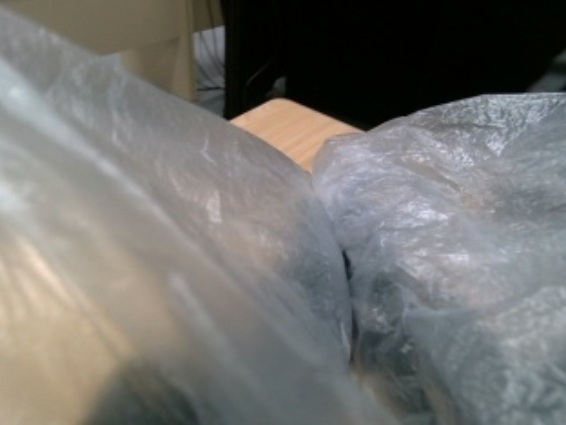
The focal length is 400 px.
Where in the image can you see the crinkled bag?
(476,220)

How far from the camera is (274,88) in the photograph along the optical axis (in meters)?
1.735

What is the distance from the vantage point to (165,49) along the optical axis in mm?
1900

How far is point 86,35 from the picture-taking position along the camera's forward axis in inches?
61.98

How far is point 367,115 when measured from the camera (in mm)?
1473

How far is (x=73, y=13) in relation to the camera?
1.508 m

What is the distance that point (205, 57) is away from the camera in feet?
6.574

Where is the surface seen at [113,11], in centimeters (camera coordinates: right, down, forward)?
(-68.4, -81.1, 160.5)

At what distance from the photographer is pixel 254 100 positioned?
5.540 ft

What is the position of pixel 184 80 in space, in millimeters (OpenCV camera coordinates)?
(-483, -646, 1948)

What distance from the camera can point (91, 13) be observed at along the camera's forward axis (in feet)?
5.091
